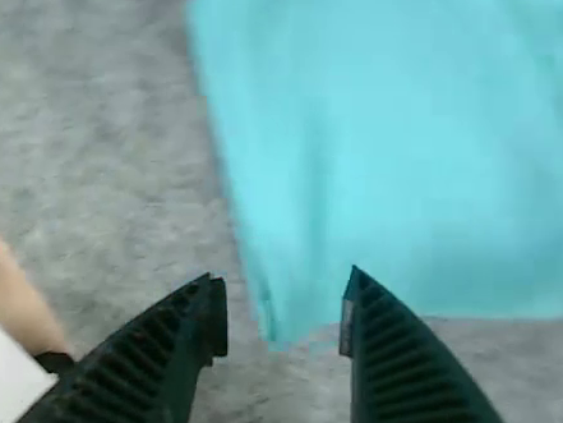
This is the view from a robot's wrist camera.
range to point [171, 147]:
16.5 cm
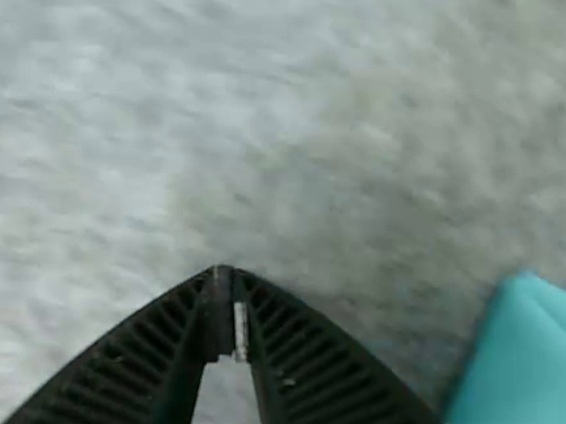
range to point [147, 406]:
8.8 cm
